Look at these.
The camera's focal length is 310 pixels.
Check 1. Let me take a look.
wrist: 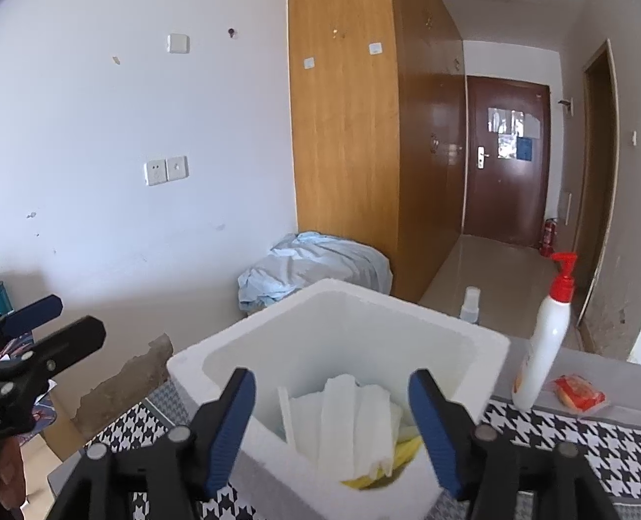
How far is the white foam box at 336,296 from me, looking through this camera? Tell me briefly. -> 27 cm, roughly.
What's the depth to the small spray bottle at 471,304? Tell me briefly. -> Its depth is about 33 cm.
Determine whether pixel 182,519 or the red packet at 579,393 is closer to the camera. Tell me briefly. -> Pixel 182,519 is in front.
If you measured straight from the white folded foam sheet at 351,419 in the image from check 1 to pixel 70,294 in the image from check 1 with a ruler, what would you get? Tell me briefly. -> Straight line: 100 cm.
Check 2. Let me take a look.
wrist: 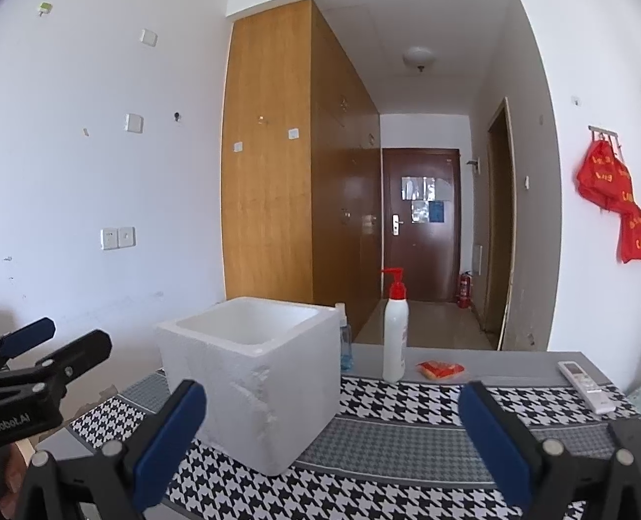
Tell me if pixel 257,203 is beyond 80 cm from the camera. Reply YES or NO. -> YES
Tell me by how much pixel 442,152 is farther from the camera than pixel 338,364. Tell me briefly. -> Depth difference is 319 cm.
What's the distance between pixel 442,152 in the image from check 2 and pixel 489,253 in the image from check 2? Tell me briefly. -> Around 169 cm, point to point.
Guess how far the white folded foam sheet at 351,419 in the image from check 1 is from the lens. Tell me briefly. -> Estimated at 22 cm.
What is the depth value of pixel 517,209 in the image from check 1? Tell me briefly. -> About 306 cm.
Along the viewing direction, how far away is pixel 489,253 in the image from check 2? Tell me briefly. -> Its depth is about 258 cm.
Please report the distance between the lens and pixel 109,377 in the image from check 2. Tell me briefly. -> Approximately 100 cm.
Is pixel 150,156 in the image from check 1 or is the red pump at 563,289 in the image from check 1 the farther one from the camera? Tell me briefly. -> The more distant is pixel 150,156 in the image from check 1.
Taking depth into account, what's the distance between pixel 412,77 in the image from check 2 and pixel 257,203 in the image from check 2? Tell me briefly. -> That's roughly 221 cm.
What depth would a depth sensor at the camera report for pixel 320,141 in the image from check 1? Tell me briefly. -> It's 147 cm away.
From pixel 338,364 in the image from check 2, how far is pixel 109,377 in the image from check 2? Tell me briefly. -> I'd say 117 cm.
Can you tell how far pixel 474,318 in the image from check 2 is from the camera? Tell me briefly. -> Close to 308 cm.
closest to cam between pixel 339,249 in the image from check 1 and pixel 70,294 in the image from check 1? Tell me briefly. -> The closer one is pixel 70,294 in the image from check 1.
